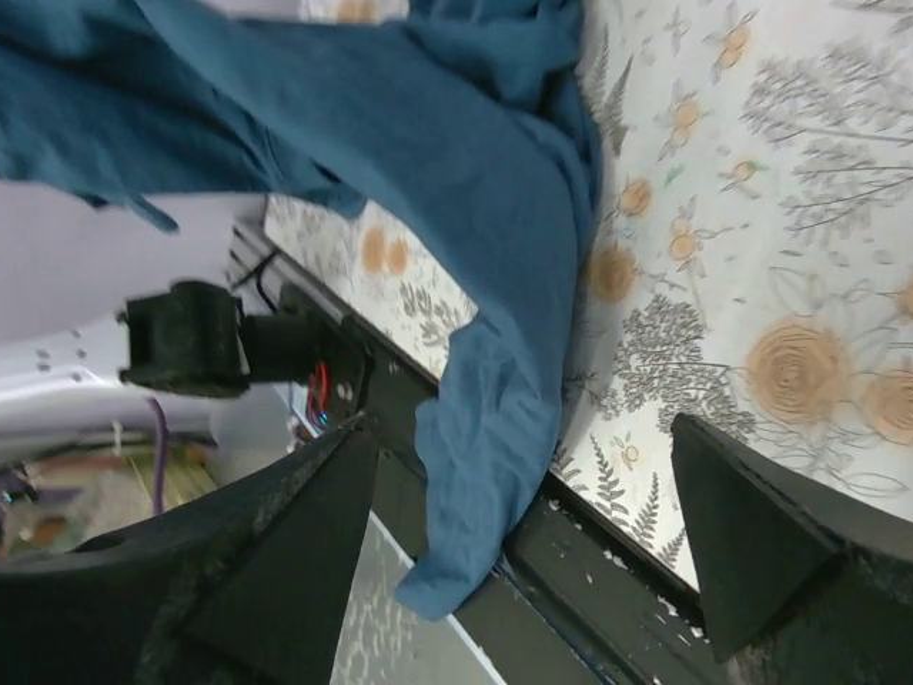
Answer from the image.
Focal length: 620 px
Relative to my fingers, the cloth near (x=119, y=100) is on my left.
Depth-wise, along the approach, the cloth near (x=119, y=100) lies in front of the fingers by twenty-two centimetres.
